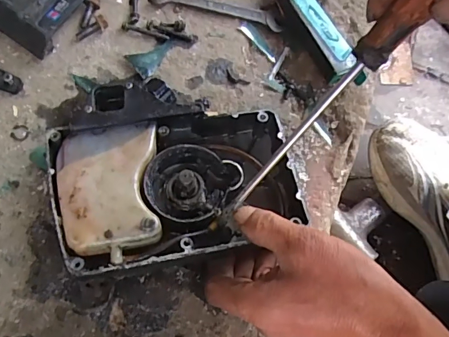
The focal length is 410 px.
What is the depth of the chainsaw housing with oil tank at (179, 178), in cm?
33.8
